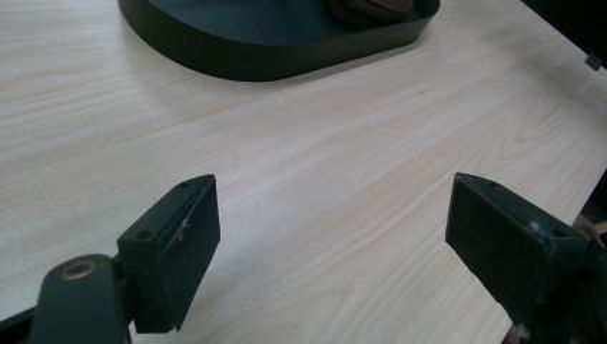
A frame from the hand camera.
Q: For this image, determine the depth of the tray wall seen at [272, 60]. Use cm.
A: 19.3 cm.
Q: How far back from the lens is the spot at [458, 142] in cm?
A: 24.2 cm.
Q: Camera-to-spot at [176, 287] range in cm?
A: 6.8 cm.
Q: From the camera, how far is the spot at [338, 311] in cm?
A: 14.5 cm.
